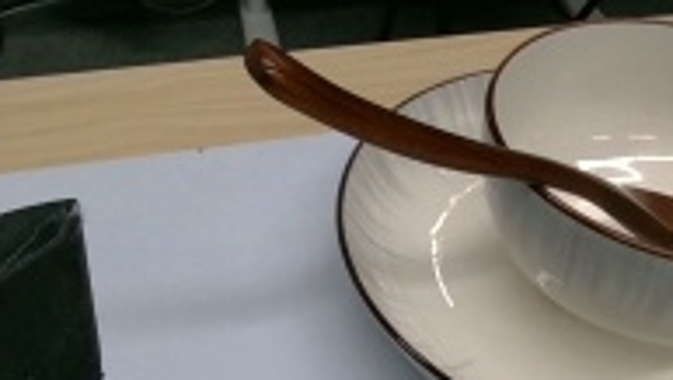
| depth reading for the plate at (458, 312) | 24.0 cm |
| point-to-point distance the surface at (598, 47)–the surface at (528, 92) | 3.4 cm |
